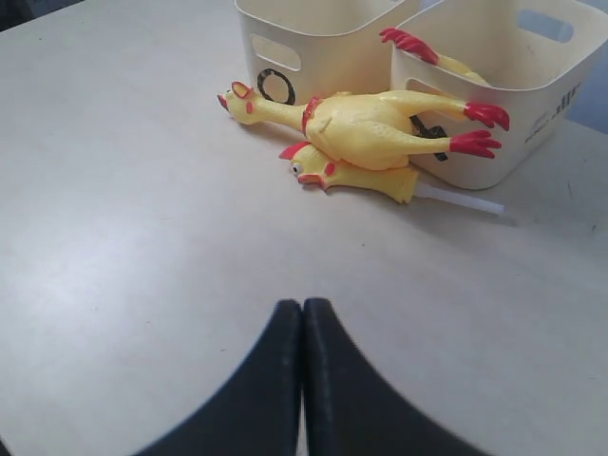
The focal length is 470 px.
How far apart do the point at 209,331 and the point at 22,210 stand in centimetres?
28.1

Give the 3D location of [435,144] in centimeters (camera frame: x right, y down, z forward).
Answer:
(12.4, -5.9, 43.9)

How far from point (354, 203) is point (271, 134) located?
0.17m

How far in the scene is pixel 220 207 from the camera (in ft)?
1.76

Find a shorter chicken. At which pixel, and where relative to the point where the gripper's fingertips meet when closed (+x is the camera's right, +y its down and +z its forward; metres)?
(351, 178), offset (0.058, -0.066, 0.420)

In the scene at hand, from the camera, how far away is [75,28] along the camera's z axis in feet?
2.78

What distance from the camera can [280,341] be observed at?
0.09m

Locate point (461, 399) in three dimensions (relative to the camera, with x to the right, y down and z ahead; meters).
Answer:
(0.128, 0.155, 0.382)

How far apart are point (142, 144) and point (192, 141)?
65mm

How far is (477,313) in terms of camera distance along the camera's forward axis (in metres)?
0.44

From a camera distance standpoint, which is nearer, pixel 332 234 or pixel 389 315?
pixel 389 315

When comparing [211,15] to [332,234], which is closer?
[332,234]

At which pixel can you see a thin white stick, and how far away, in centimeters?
(461,201), 52.0 centimeters

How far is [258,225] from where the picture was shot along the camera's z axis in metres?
0.52

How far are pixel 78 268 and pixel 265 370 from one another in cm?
45.7

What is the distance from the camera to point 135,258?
487 mm

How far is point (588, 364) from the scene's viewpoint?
40.1 cm

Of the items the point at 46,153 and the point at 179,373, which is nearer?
the point at 179,373

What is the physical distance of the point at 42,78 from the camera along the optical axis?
2.406 feet
